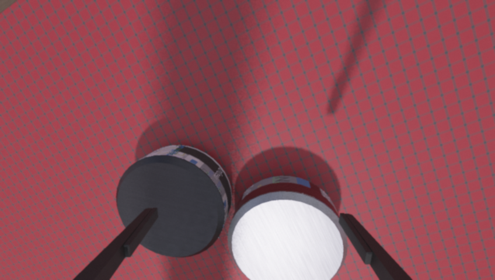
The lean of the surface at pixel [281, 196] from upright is 45 degrees.
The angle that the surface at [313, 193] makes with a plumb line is 0 degrees.
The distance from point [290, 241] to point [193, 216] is 0.070 m.
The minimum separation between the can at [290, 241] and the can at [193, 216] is 0.004 m.
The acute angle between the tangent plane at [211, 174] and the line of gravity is 0 degrees.
